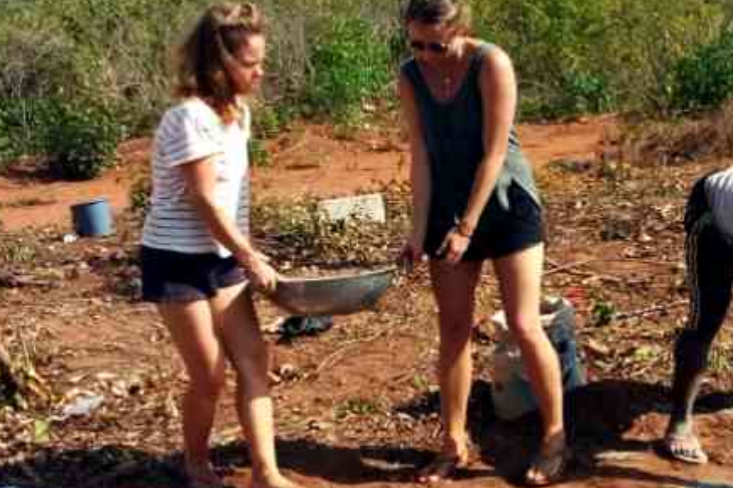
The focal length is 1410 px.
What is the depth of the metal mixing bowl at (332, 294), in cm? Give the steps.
Edge pixels: (268, 296), (392, 286)
Real size ≈ 37.3 cm
Size in pixels = √((392 - 268)² + (296 - 286)²) = 124 px
Distance from the camera = focal length · real size / size in pixels = 1410 · 37.3 / 124 = 424.1 cm
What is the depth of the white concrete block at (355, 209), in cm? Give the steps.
Edge pixels: (315, 207), (386, 208)
Real size ≈ 40.3 cm
Size in pixels = √((386 - 315)² + (208 - 207)²) = 71 px
Distance from the camera = focal length · real size / size in pixels = 1410 · 40.3 / 71 = 800.3 cm
